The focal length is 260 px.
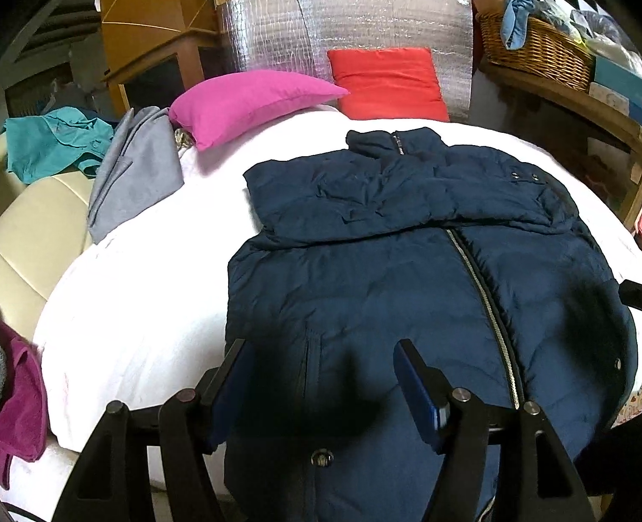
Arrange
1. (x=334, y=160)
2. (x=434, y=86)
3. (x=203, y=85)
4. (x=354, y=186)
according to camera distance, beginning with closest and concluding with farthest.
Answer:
(x=354, y=186) < (x=334, y=160) < (x=203, y=85) < (x=434, y=86)

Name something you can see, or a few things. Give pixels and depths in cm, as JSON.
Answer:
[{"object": "slick navy jacket", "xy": [406, 261], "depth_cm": 23.8}]

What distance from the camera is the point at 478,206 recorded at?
23.8 centimetres

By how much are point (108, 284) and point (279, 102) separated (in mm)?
484

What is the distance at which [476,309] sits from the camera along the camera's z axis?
19.2 centimetres

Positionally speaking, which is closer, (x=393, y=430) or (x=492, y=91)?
(x=393, y=430)

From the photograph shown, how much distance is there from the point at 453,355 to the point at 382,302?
7.3cm

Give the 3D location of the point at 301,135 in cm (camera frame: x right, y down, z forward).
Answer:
(-4.6, -29.0, 55.2)

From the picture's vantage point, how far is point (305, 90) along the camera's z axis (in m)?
0.508

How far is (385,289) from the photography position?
216mm

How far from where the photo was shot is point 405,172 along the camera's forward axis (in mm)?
277

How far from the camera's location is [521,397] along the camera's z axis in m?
0.134

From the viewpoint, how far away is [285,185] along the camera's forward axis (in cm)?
31.2

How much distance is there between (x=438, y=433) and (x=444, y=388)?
0.056 ft

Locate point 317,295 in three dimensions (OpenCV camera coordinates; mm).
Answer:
(-3, 30, 223)

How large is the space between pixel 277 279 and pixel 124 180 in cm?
48.8

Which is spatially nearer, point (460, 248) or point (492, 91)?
point (460, 248)

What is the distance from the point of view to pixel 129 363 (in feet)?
0.672
